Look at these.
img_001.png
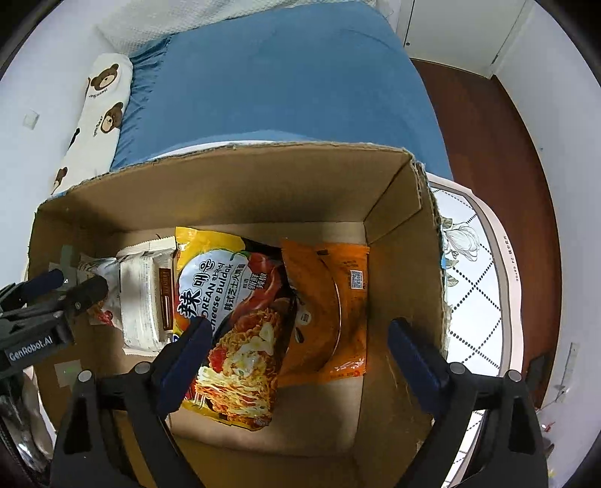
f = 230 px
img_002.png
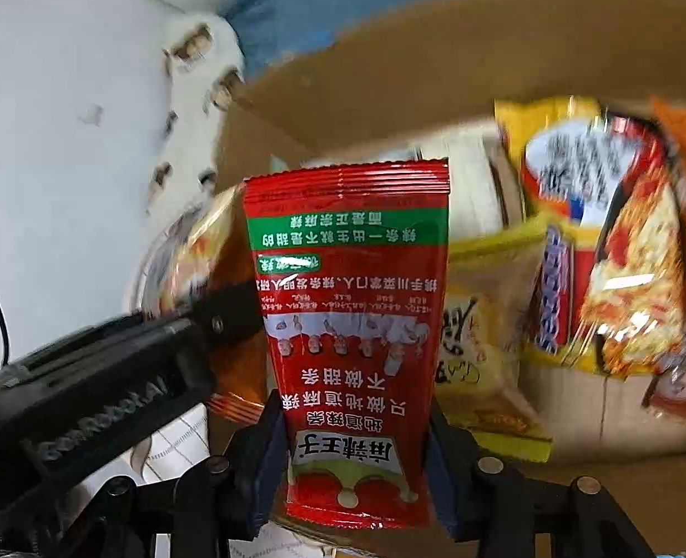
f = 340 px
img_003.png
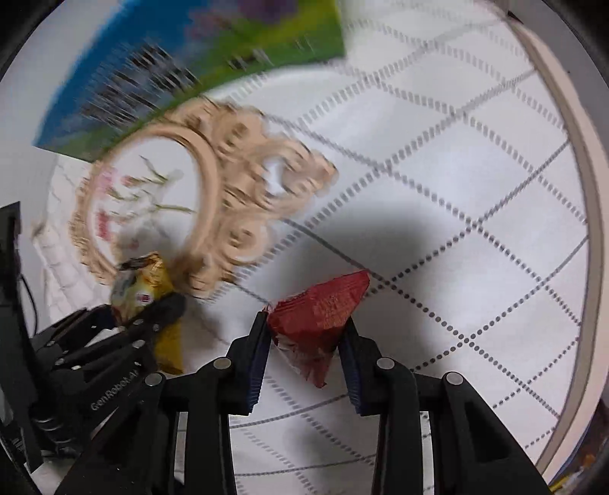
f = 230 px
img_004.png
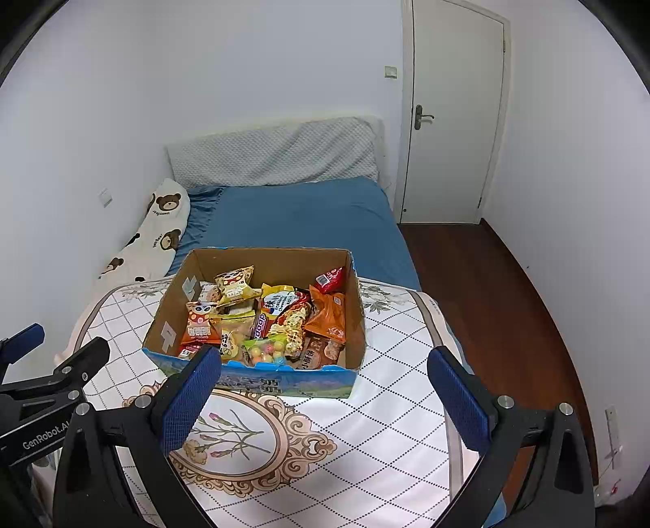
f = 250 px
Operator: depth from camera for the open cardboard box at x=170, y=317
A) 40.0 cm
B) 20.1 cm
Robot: A)
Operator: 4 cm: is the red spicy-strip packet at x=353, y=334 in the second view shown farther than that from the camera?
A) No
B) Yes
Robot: B)
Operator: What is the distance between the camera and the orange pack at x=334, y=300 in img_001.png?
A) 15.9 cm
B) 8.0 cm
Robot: A)
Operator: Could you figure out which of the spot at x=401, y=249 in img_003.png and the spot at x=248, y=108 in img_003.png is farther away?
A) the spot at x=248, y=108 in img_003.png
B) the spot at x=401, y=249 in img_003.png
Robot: A)
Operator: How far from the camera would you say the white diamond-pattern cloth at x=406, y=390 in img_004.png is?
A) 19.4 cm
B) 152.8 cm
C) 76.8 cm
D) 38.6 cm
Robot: D)
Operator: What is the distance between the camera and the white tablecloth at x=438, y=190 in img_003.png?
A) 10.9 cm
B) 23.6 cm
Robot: A)
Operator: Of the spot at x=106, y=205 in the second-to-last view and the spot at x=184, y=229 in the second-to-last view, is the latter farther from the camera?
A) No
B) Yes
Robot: A)
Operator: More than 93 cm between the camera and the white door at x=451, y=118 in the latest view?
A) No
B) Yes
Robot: B)
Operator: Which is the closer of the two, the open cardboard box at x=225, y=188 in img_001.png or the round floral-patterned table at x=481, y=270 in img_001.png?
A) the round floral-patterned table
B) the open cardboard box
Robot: B)
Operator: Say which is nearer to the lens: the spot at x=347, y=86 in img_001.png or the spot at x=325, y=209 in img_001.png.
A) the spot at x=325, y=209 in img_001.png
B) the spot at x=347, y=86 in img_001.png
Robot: A)
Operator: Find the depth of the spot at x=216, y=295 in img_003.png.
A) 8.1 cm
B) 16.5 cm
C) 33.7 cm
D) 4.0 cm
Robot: B)
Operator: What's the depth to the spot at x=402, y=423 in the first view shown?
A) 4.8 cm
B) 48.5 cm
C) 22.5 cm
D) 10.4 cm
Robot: D)
